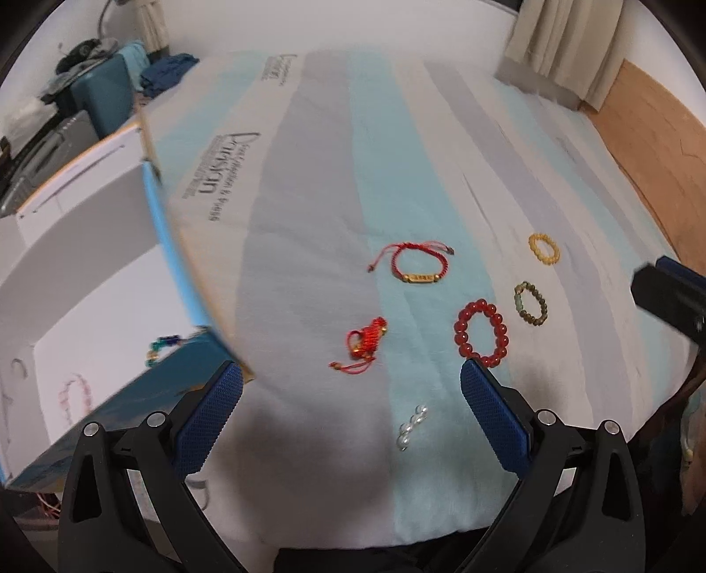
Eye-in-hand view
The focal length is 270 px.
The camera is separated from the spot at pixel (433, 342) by 10.4 inches.
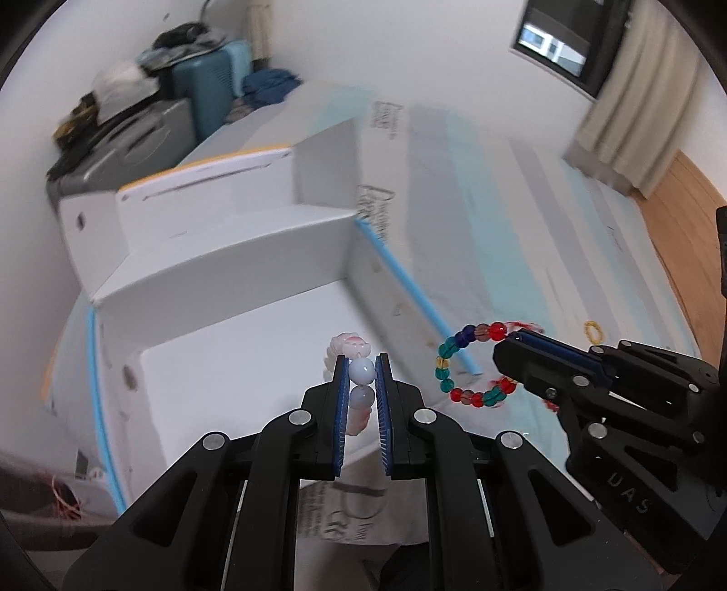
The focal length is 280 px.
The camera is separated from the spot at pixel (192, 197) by 15.7 inches.
